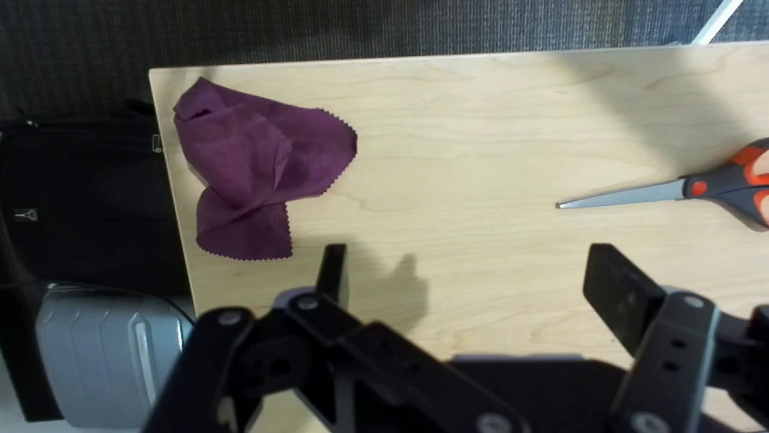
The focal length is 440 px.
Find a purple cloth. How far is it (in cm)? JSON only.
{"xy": [241, 162], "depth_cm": 27.4}
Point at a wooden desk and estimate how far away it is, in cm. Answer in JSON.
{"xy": [456, 120], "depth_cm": 31.7}
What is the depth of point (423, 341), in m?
0.368
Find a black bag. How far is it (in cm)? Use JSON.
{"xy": [89, 204], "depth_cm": 84.9}
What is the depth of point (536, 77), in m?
0.312
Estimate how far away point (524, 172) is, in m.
0.331
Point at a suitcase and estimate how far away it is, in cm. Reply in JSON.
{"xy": [115, 354], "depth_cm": 95.3}
